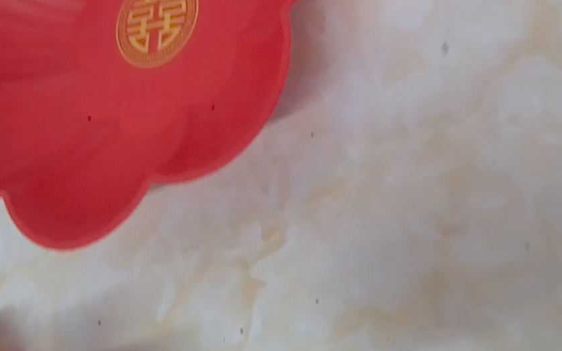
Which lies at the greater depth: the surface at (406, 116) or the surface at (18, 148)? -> The surface at (18, 148)
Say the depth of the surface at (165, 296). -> 23.5 centimeters
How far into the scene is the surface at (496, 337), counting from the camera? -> 17.8 centimeters
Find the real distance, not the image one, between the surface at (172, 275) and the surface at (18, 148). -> 11.1 centimeters
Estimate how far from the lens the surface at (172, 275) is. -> 23.6 centimeters
